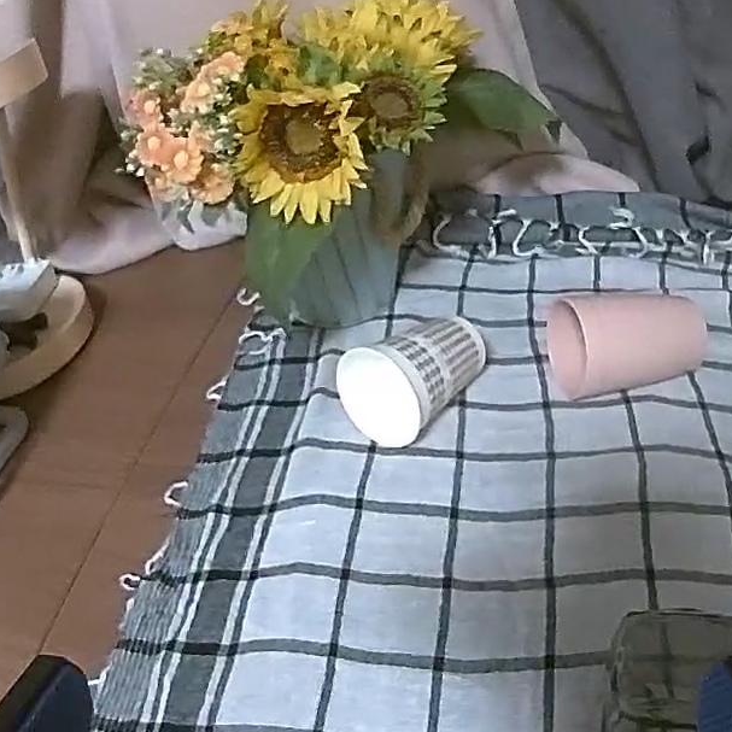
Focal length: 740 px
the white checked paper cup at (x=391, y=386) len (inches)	4.3
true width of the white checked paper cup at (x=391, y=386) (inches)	2.4
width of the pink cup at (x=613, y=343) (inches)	2.7
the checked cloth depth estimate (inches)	15.0
